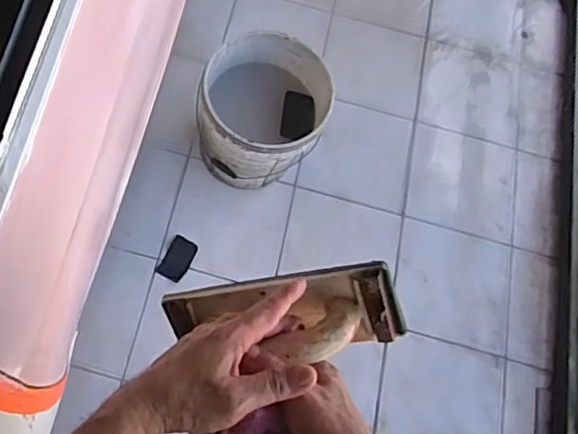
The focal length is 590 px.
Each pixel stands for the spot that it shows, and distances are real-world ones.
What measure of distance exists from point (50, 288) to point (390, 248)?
3.711 feet

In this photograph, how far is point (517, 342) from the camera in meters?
1.669

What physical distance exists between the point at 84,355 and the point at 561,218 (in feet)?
4.505

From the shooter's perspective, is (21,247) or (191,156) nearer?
(21,247)

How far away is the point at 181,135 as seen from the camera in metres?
1.636

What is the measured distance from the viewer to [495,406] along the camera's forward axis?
160.8 centimetres

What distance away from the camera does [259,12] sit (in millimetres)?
1858

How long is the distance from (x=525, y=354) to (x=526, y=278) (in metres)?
0.206

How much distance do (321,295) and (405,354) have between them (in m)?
1.060

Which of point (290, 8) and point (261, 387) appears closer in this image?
point (261, 387)

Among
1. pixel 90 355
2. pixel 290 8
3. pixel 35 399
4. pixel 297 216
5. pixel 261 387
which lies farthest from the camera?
pixel 290 8

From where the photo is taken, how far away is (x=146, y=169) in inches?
64.10

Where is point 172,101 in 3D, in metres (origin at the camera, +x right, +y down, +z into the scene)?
(-0.339, -0.334, 1.658)

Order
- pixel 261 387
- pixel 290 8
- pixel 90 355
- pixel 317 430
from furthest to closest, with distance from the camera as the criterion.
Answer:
1. pixel 290 8
2. pixel 90 355
3. pixel 317 430
4. pixel 261 387

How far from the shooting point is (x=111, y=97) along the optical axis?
732 millimetres

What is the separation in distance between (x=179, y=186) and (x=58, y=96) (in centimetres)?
99.4

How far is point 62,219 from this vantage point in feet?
2.181

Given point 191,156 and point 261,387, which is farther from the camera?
point 191,156

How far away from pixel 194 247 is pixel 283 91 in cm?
46.4

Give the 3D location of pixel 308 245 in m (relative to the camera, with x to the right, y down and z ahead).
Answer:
(0.044, 0.074, 1.654)

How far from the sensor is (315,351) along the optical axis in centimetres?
53.5

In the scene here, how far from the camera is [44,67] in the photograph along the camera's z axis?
58.3 cm

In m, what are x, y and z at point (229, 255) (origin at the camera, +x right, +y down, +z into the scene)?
(-0.166, 0.102, 1.582)
